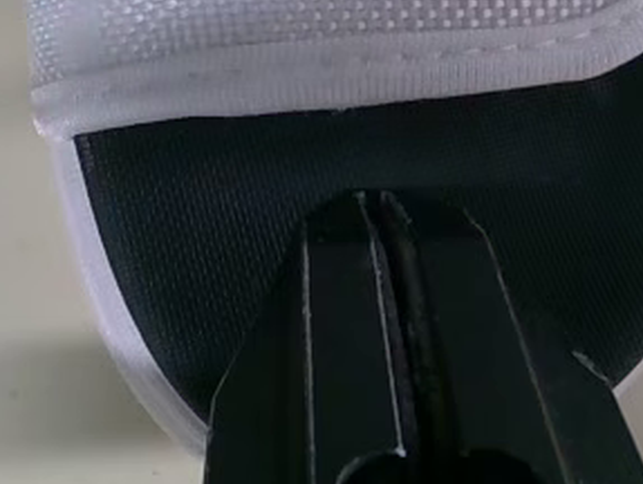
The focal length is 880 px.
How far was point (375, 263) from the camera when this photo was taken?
0.078 m

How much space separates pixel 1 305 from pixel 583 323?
0.236 ft

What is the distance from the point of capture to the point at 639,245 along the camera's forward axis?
104mm

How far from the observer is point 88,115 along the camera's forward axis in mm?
97

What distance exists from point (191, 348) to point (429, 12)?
0.154ft

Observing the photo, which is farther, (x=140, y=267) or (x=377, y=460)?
(x=140, y=267)

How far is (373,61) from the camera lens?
0.091 metres

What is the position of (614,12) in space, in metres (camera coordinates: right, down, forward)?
(0.031, -0.024, 0.091)

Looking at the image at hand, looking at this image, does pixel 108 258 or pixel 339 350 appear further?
pixel 108 258

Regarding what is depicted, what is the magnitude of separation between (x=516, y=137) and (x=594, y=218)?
13mm

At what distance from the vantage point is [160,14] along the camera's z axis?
0.092m

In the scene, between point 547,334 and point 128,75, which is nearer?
point 547,334

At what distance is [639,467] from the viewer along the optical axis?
0.065 metres

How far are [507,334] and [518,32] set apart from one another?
3.6 centimetres

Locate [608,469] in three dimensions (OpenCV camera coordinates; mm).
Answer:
(20, 16, 63)

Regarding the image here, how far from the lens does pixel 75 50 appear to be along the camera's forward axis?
95 mm

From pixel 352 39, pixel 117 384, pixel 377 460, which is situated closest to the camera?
pixel 377 460

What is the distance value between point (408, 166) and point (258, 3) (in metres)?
0.026

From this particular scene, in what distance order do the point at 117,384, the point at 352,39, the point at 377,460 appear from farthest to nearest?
the point at 117,384 → the point at 352,39 → the point at 377,460

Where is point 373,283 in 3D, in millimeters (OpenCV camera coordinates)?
(4, 3, 75)

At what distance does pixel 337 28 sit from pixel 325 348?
0.123 ft

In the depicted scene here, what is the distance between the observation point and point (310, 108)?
9.5 cm

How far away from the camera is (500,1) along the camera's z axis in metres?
0.090
